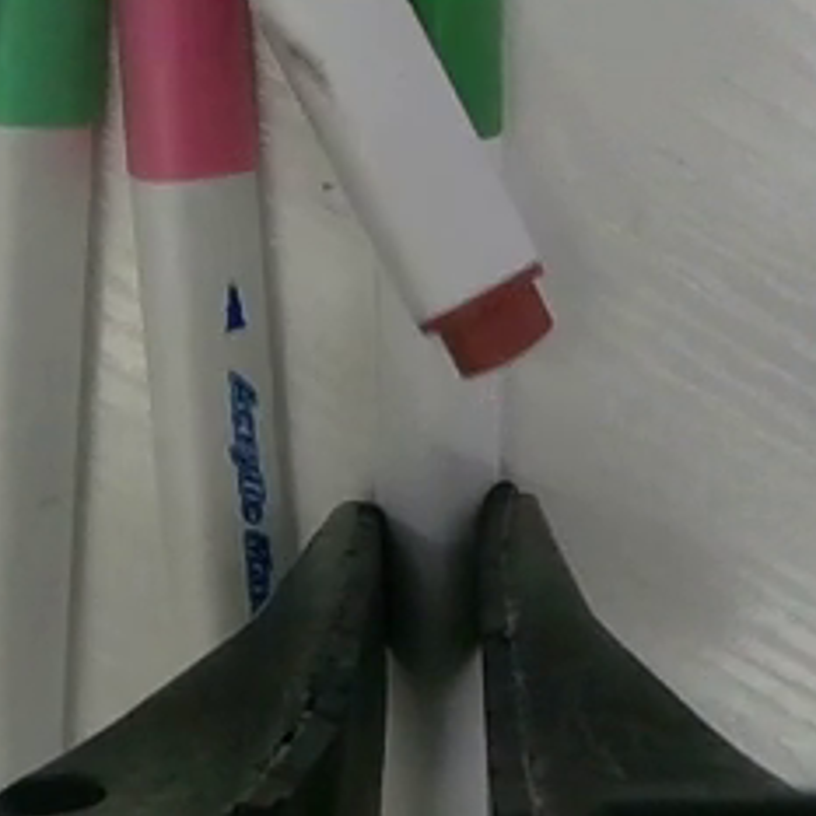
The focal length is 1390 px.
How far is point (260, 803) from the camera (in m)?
0.072
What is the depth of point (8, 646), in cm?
15.1
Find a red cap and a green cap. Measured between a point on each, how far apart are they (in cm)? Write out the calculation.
Red cap: pixel (488, 330), depth ≈ 13.2 cm
Green cap: pixel (43, 50), depth ≈ 13.1 cm
Gap across the image ≈ 5.0 cm
Depth gap = 13.2 - 13.1 = 0.1 cm
Total distance = sqrt(gap across the image^2 + depth gap^2) = sqrt(5.0^2 + 0.1^2) = 5.0 cm
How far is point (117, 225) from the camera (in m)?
0.140
